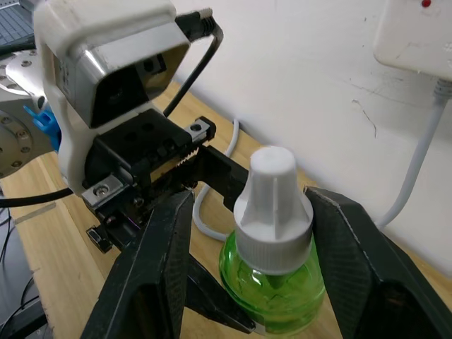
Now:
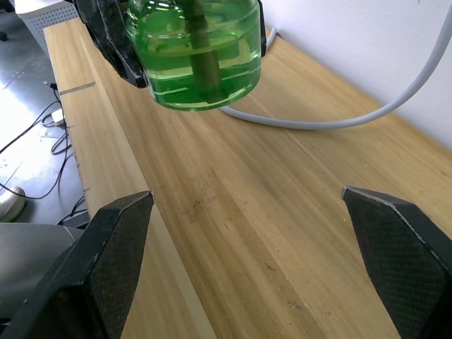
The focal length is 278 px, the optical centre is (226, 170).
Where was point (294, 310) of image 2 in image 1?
out of view
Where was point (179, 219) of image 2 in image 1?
out of view
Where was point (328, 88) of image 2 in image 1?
hidden
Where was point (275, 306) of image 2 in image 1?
out of view
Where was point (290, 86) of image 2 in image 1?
hidden
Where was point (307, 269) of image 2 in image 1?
out of view
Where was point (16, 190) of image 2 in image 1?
out of view
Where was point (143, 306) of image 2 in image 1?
out of view
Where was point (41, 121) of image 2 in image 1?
out of view
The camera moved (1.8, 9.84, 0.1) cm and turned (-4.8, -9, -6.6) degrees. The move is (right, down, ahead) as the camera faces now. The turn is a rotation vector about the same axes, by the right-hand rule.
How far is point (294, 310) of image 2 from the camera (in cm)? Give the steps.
Same point in image 1: out of view, so can't triangulate
Depth by eye ≈ 16.6 cm
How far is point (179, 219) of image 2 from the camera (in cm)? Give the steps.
Same point in image 1: out of view, so can't triangulate
Depth by eye ≈ 20.8 cm
